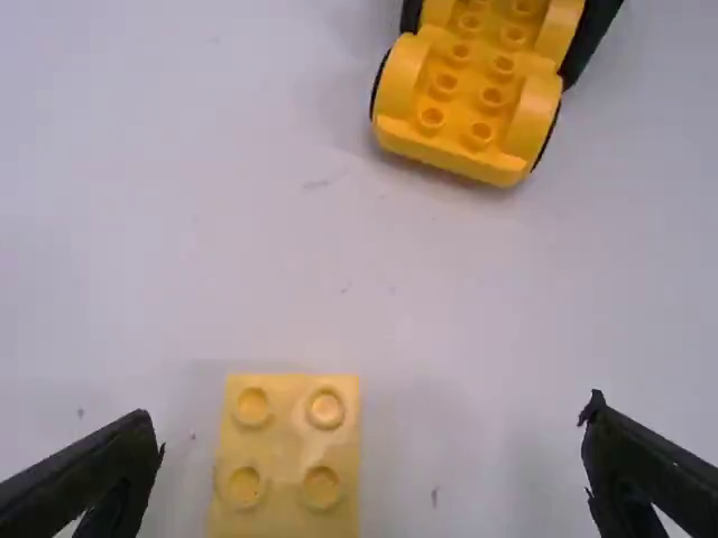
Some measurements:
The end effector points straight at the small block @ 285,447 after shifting 1.9 cm left and 0.5 cm down.
